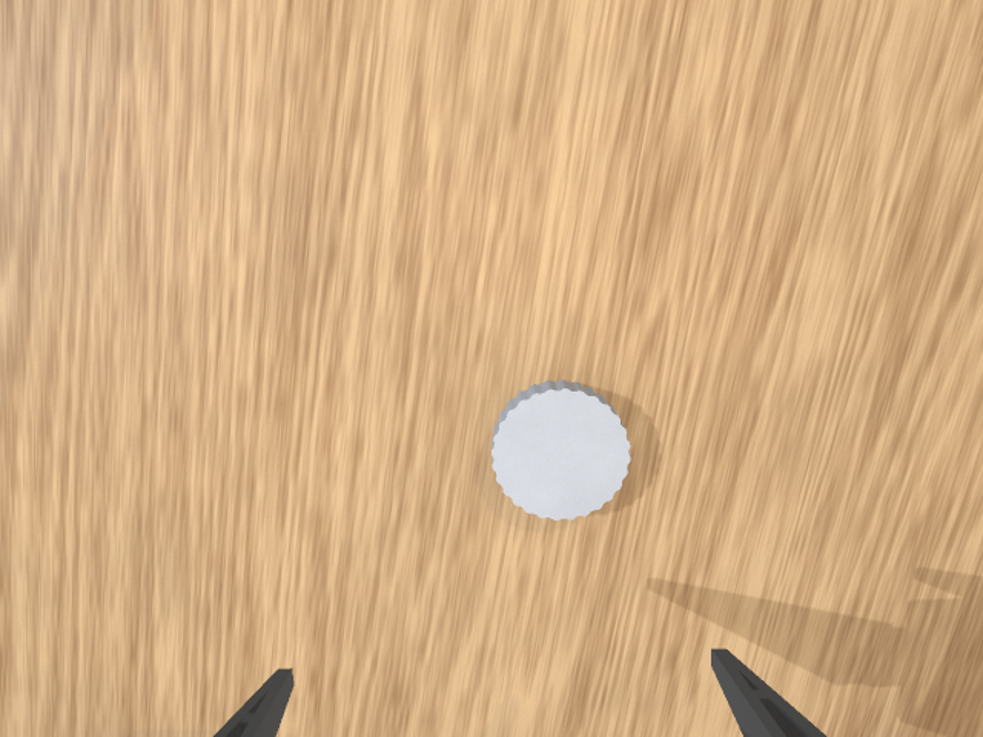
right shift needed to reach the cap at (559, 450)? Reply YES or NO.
YES
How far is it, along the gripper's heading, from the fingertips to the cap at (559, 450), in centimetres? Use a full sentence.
Along the tool axis, the cap at (559, 450) sits beyond the tool tip by 9.0 cm.
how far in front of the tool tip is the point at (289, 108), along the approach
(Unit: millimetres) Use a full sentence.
Measured along the approach axis, the fingertips are short of the point at (289, 108) by 106 mm.
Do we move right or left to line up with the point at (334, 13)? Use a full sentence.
For alignment with the point at (334, 13), the direction of travel is left.
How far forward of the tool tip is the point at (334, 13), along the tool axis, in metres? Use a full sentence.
Along the tool axis, the point at (334, 13) sits beyond the tool tip by 0.105 m.
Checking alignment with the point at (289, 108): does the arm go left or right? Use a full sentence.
The point at (289, 108) is positioned to the gripper's left.
